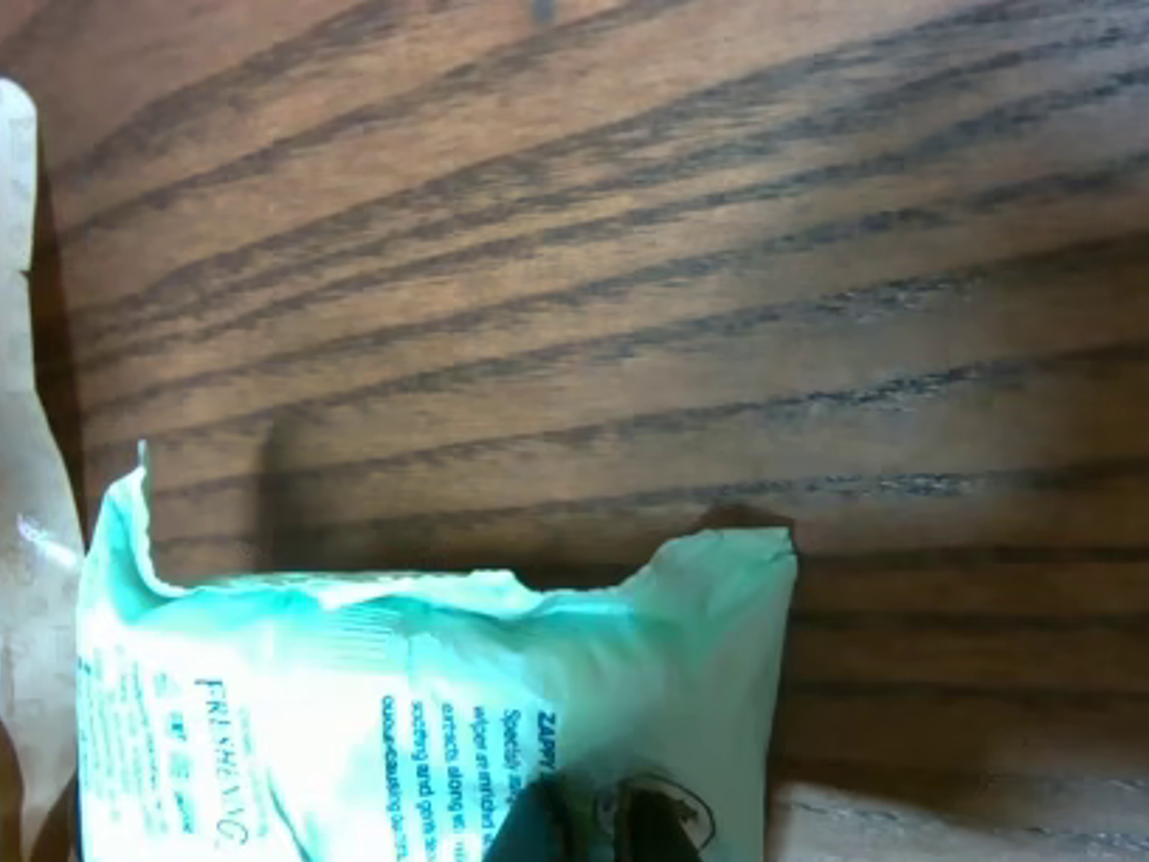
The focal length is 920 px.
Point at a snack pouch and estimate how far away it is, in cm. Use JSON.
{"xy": [325, 714], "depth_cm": 9.4}
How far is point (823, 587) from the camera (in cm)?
9.7
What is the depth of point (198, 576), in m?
0.136
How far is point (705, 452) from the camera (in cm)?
9.9
